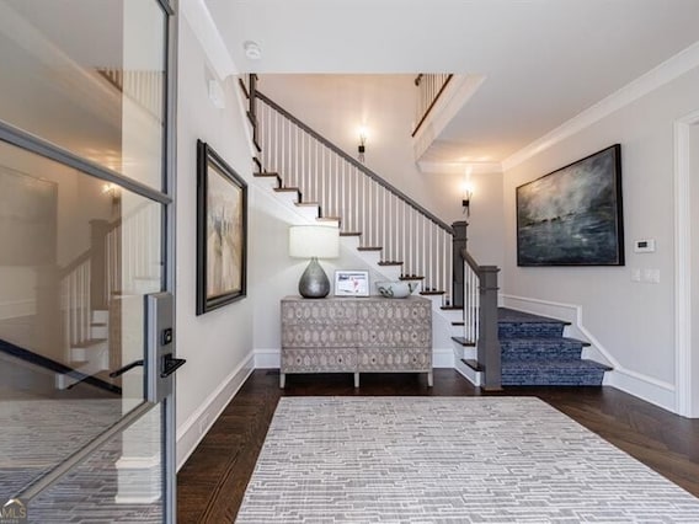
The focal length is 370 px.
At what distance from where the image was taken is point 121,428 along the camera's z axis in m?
1.16

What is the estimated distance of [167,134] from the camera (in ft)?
4.58

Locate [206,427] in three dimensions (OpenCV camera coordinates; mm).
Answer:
(-1048, 1209, 2670)

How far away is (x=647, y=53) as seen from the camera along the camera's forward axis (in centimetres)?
290

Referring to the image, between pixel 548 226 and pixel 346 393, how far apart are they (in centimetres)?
321

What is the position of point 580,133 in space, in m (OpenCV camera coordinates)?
(2.58, -1.44, 4.14)

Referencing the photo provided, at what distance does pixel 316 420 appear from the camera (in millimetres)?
2915

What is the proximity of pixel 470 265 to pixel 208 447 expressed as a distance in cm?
307

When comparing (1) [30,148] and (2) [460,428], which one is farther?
(2) [460,428]

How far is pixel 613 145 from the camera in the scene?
3616mm

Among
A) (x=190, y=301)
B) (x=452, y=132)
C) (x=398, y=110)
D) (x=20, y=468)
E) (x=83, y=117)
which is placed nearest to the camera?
(x=20, y=468)

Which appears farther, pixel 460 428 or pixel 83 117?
pixel 460 428

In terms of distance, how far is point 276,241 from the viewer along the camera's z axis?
440cm

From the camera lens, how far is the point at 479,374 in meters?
3.81

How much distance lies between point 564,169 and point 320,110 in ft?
11.4

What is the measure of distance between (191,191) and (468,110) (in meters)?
2.91

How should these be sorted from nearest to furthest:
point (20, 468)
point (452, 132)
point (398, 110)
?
point (20, 468) < point (452, 132) < point (398, 110)

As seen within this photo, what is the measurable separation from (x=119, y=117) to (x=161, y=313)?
0.99m

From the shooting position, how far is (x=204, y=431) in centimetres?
263

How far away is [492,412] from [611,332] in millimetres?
1685

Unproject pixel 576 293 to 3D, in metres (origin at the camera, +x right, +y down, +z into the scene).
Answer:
(2.60, 0.36, 4.25)

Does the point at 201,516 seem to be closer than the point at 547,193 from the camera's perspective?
Yes

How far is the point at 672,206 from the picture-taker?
10.1ft
